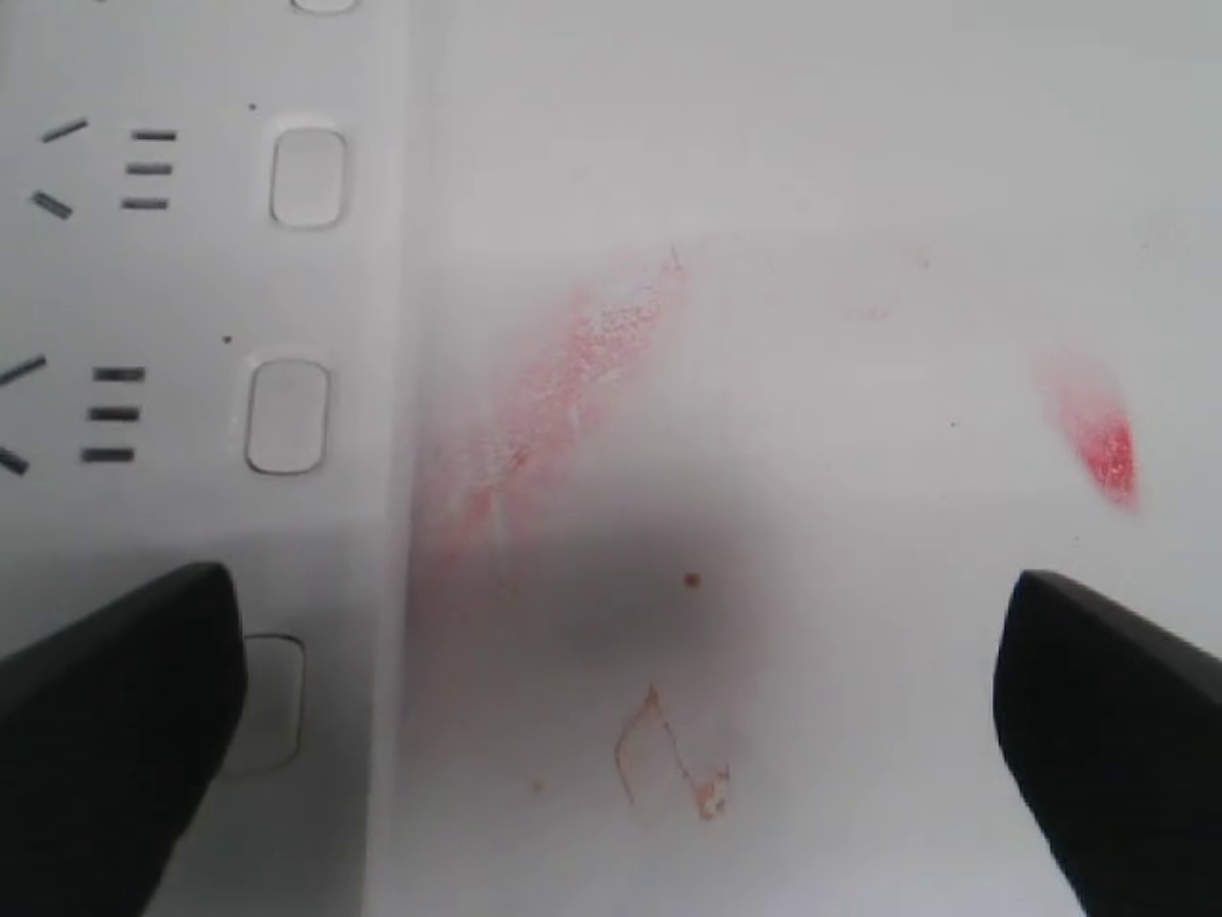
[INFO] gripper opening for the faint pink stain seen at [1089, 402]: 12 millimetres
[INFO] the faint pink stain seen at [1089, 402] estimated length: 29 millimetres
